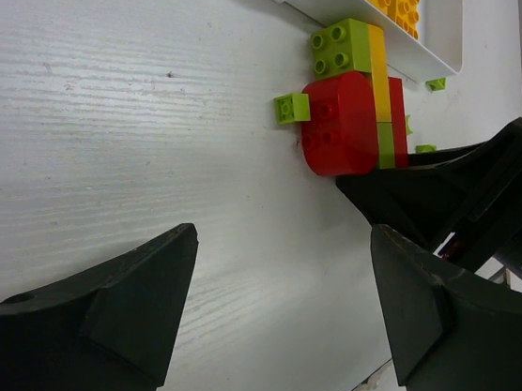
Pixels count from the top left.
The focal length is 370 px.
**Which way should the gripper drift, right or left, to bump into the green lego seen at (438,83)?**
Right.

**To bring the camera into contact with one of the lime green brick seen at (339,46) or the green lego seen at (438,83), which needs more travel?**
The green lego.

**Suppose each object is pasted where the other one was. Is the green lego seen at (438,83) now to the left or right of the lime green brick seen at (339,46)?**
Left.

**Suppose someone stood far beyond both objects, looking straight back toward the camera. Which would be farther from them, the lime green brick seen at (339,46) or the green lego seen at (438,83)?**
The lime green brick.

